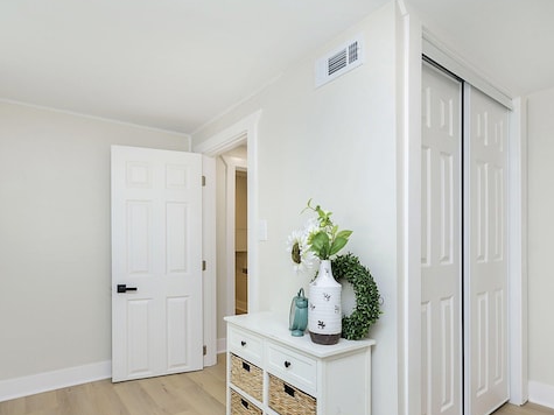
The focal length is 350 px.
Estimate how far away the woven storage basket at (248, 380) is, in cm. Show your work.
Endpoints: (231, 354), (262, 401)
True size ≈ 33.0 cm
Size in the image = √((262 − 231)² + (401 − 354)²) = 56 px
Depth = focal length × true size / size in the image = 350 × 33.0 / 56 = 206.2 cm
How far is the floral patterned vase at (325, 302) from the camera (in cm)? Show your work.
Endpoints: (325, 259), (325, 344)
True size ≈ 39.8 cm
Size in the image = 344 − 259 = 85 px
Depth = focal length × true size / size in the image = 350 × 39.8 / 85 = 163.9 cm
